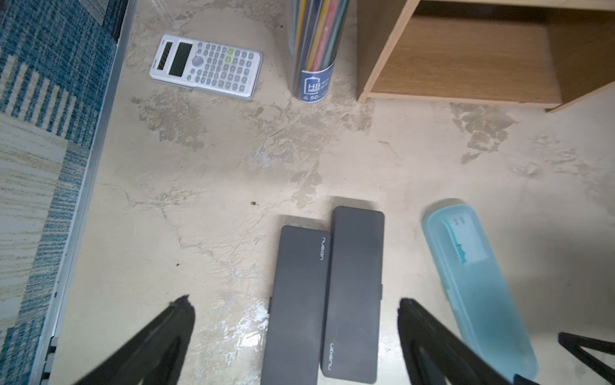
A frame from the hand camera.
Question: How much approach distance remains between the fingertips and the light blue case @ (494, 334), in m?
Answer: around 0.105 metres

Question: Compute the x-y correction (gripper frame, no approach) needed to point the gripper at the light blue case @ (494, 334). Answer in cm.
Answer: 25.5 centimetres right, then 19.7 centimetres down

